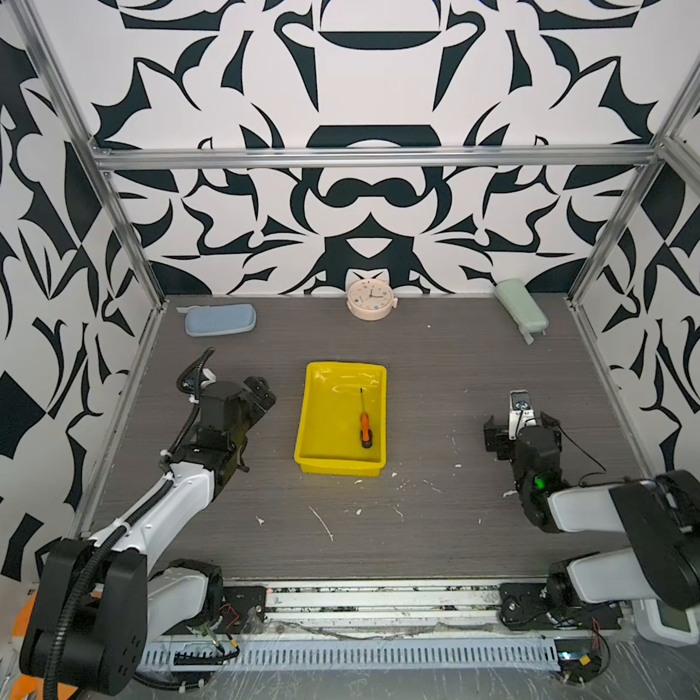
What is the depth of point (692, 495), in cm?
48.5
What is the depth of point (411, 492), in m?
0.892
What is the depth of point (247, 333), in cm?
113.8
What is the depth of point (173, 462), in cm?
61.3
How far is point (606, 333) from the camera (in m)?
1.157
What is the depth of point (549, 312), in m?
1.199
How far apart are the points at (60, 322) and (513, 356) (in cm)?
103.3
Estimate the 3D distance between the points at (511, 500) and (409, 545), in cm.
22.6
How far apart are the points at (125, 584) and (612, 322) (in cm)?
116.8
